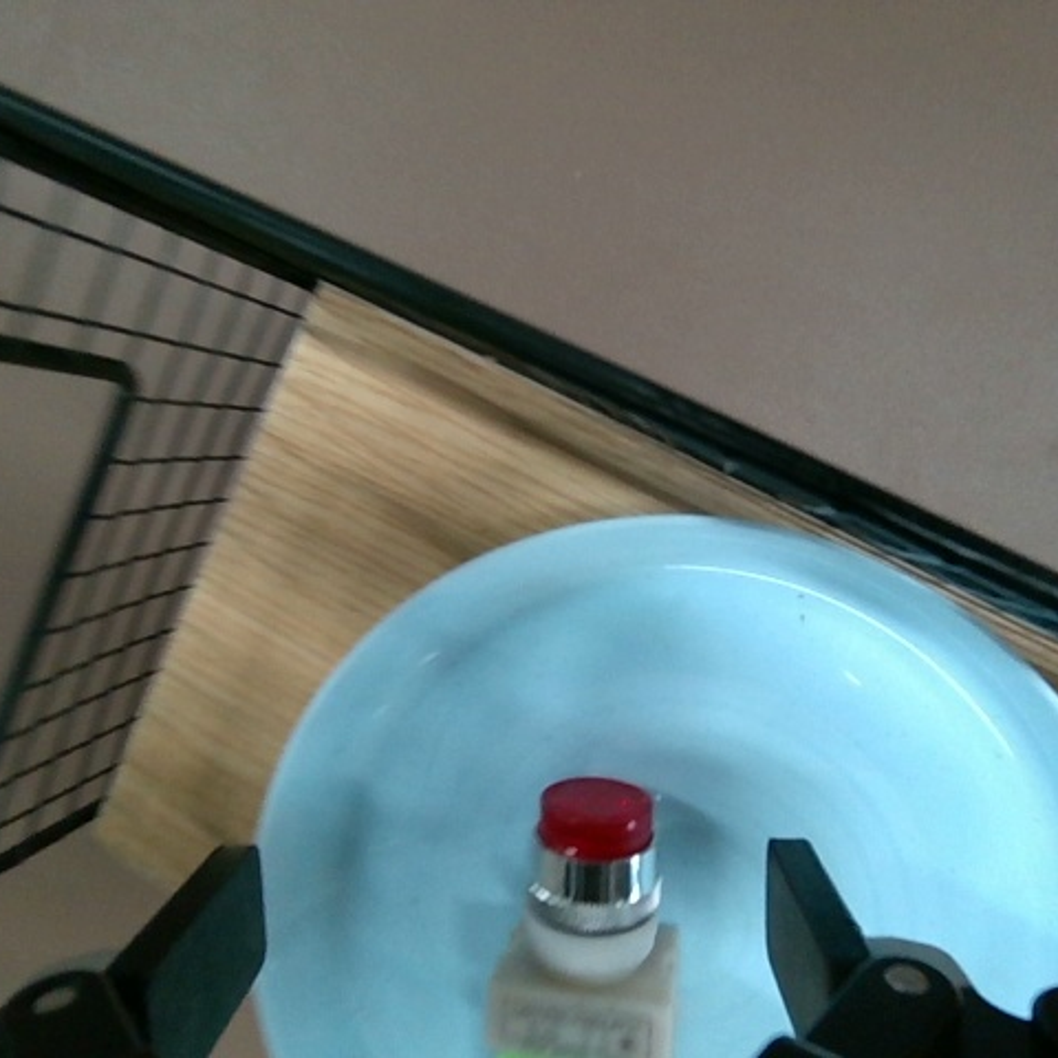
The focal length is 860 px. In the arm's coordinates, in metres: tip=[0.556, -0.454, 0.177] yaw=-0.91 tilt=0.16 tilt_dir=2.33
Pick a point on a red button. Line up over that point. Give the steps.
Red button: at (598, 821)
Where the gripper would land: (530, 838)
Error right in the picture ≈ 0.014 m
Error up in the picture ≈ 0.005 m
Picture right, in the arm's axes = (cos(yaw), sin(yaw)) = (cos(-0.91), sin(-0.91)) = (0.614, -0.790)
Picture up, in the arm's axes = (-sin(yaw), cos(yaw)) = (0.790, 0.614)
Move = error right × picture right + error up × picture up = 0.014 × (0.614, -0.790) + 0.005 × (0.790, 0.614) = (0.013, -0.008) m
New position = tip + move = (0.556, -0.454) + (0.013, -0.008) = (0.569, -0.462) m
Distance to move = √(0.013² + (-0.008)²) = 0.015 m
Lined up to begin with (within 0.02 m)? 0.015 < 0.02, so yes
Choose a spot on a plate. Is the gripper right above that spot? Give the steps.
Plate: at (759, 673)
Where the gripper would land: (530, 838)
Error right in the picture ≈ 0.046 m
Error up in the picture ≈ 0.030 m
Picture right, in the arm's axes = (cos(yaw), sin(yaw)) = (cos(-0.91), sin(-0.91)) = (0.614, -0.790)
Picture up, in the arm's axes = (-sin(yaw), cos(yaw)) = (0.790, 0.614)
Move = error right × picture right + error up × picture up = 0.046 × (0.614, -0.790) + 0.030 × (0.790, 0.614) = (0.052, -0.018) m
New position = tip + move = (0.556, -0.454) + (0.052, -0.018) = (0.608, -0.472) m
Distance to move = √(0.052² + (-0.018)²) = 0.055 m
Lined up (within 0.02 m)? 0.055 ≥ 0.02, so no
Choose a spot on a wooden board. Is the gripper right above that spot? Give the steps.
Wooden board: at (406, 457)
Where the gripper would land: (530, 838)
Error right in the picture ≈ -0.033 m
Error up in the picture ≈ 0.078 m
Picture right, in the arm's axes = (cos(yaw), sin(yaw)) = (cos(-0.91), sin(-0.91)) = (0.614, -0.790)
Picture up, in the arm's axes = (-sin(yaw), cos(yaw)) = (0.790, 0.614)
Move = error right × picture right + error up × picture up = -0.033 × (0.614, -0.790) + 0.078 × (0.790, 0.614) = (0.041, 0.074) m
New position = tip + move = (0.556, -0.454) + (0.041, 0.074) = (0.597, -0.380) m
Distance to move = √(0.041² + 0.074²) = 0.085 m
Lined up (within 0.02 m)? 0.085 ≥ 0.02, so no
